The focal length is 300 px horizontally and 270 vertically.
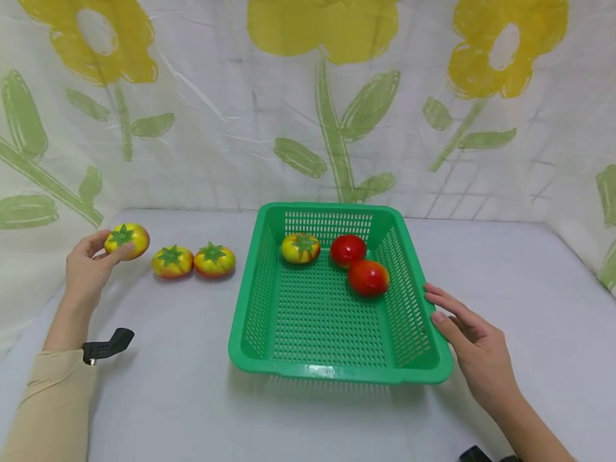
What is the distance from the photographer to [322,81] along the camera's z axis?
0.502 metres

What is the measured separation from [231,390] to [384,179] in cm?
50.4

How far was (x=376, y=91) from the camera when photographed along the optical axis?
512 mm

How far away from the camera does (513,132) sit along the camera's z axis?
1.835ft

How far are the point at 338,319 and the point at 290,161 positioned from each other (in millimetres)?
348

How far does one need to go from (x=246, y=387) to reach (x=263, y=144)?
0.459 metres

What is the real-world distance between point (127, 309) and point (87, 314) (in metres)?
0.104

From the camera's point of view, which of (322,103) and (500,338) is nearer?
(500,338)

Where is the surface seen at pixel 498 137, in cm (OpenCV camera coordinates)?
(33.4, -18.3, 56.7)

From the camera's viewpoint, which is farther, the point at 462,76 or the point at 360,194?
the point at 360,194

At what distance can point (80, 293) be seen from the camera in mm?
396

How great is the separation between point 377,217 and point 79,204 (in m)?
0.580

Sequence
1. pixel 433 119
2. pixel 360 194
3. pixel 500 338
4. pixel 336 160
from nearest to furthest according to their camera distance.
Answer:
pixel 500 338, pixel 433 119, pixel 336 160, pixel 360 194

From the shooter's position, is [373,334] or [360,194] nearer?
[373,334]

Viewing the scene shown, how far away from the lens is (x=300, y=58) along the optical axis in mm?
476

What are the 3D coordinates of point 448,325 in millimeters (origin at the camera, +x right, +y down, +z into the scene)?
(170, 128, 389)

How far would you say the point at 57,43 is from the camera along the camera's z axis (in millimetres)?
431

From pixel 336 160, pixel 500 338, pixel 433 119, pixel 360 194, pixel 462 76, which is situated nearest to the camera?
pixel 500 338

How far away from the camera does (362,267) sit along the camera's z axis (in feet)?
1.721

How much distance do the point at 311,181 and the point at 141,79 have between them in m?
0.367

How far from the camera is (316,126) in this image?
56.2 cm

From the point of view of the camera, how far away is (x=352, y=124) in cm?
55.3

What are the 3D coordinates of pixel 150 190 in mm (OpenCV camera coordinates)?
(-354, -102, 656)
